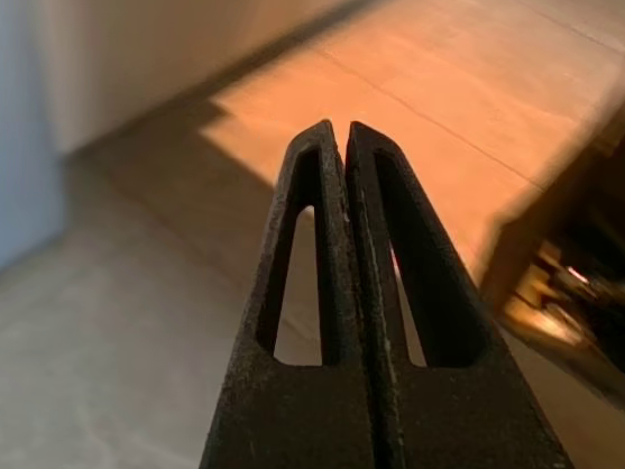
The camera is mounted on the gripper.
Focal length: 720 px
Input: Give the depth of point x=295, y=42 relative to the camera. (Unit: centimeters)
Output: About 150.2 centimeters from the camera.
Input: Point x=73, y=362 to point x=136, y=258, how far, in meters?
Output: My estimate is 0.196 meters.
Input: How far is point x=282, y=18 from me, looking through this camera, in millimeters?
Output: 1385 millimeters or so.
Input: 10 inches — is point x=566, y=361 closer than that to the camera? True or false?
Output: false
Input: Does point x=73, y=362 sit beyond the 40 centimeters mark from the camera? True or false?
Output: true
